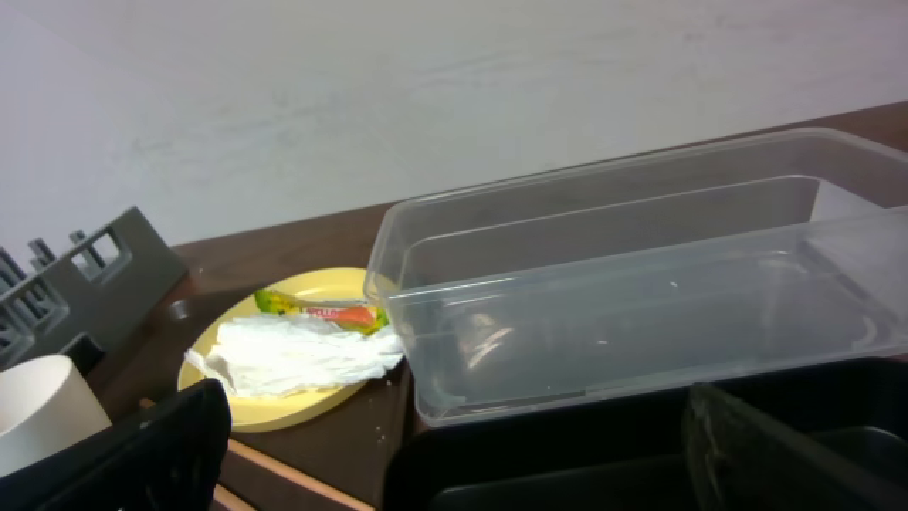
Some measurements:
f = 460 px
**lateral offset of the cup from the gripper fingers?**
left by 23.0 cm

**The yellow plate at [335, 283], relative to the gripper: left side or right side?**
left

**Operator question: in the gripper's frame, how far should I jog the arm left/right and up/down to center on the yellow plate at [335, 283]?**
left by 11.5 cm, down by 14.3 cm

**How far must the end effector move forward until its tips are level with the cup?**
about 12.8 cm

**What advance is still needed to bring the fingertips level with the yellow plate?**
about 32.7 cm

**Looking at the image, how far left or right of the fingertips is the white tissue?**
left by 13.8 cm

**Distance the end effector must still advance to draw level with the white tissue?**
about 22.7 cm

